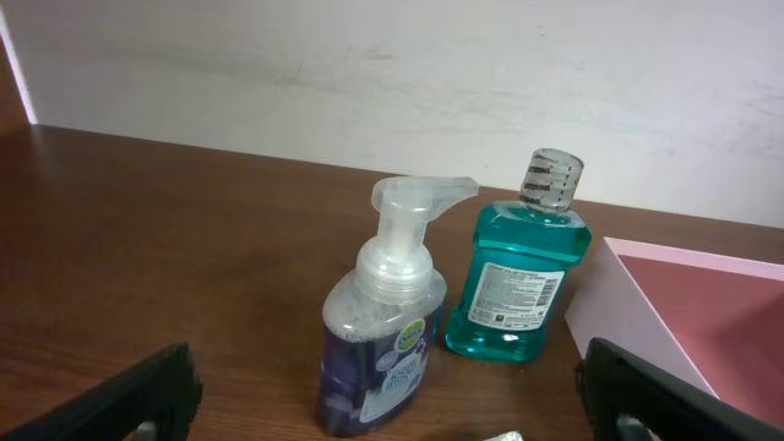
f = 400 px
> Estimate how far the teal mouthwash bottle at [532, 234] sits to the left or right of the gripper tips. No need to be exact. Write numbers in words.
Right: ninety millimetres.
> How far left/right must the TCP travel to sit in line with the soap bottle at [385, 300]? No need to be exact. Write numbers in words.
Left: three millimetres.
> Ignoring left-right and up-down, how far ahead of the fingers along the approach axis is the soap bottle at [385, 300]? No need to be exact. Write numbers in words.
Ninety-five millimetres.
